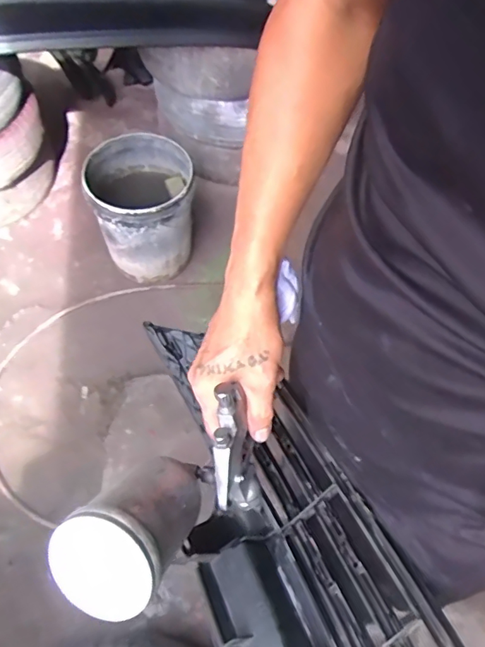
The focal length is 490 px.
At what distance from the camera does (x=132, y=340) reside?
4.725 feet

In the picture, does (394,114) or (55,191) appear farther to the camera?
(55,191)

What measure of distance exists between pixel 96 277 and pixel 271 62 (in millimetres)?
1322

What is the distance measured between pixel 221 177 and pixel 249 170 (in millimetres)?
1404

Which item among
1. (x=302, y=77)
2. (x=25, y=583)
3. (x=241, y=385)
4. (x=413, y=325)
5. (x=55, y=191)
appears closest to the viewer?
(x=413, y=325)

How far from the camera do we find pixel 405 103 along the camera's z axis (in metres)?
0.22

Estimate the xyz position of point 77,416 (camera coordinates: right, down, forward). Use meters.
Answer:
(-0.460, 0.259, 1.370)

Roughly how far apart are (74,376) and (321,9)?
124.3 centimetres

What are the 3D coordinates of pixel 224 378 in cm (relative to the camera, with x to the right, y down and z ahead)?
(-1.5, 4.5, 39.8)

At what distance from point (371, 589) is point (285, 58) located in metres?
0.42

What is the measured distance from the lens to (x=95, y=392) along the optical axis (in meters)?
1.39

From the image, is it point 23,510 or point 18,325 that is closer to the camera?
point 23,510

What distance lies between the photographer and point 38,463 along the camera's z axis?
4.310 feet

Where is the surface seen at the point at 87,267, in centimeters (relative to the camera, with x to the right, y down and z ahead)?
(-50.3, -18.1, 158.8)

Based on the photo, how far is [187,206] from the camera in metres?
1.34

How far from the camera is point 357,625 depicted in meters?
0.40

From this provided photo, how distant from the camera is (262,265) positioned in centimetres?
39.3

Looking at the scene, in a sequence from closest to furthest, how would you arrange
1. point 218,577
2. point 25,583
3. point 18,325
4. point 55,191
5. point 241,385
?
1. point 241,385
2. point 218,577
3. point 25,583
4. point 18,325
5. point 55,191

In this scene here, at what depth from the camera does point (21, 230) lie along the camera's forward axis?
1578mm

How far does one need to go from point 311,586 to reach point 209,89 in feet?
4.44

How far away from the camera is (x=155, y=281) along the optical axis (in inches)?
61.00

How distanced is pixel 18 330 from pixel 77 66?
45.31 inches

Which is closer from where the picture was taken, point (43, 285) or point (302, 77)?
point (302, 77)
